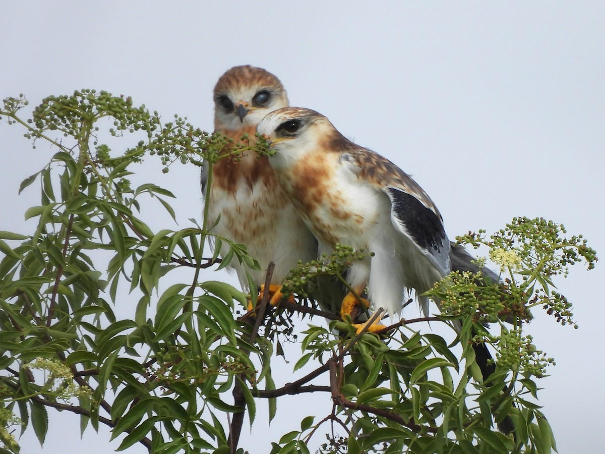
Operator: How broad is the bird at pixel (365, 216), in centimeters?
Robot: Roughly 10.3 cm.
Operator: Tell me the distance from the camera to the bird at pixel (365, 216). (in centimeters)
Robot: 103.3 cm, roughly.
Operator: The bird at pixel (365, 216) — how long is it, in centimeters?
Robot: About 35.0 cm, I think.
